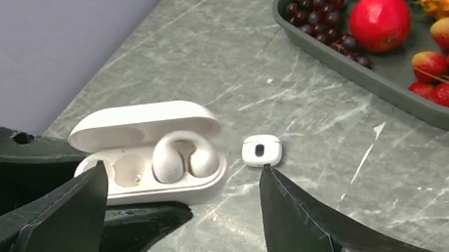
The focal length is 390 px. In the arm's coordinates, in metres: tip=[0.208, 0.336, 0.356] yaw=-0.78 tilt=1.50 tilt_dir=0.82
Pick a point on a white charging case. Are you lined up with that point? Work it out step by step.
White charging case: pixel (120, 136)
Going straight down, the gripper lands at: (194, 191)
Error right in the picture ≈ -0.027 m
Error up in the picture ≈ 0.021 m
Picture right, in the arm's axes = (cos(yaw), sin(yaw)) = (cos(-0.78), sin(-0.78)) = (0.711, -0.703)
Picture up, in the arm's axes = (-sin(yaw), cos(yaw)) = (0.703, 0.711)
Move = error right × picture right + error up × picture up = -0.027 × (0.711, -0.703) + 0.021 × (0.703, 0.711) = (-0.004, 0.034) m
Target = tip + move = (0.208, 0.336) + (-0.004, 0.034) = (0.204, 0.370) m
Length of the move = √((-0.004)² + 0.034²) = 0.034 m
Lined up (within 0.02 m)? 0.034 ≥ 0.02, so no
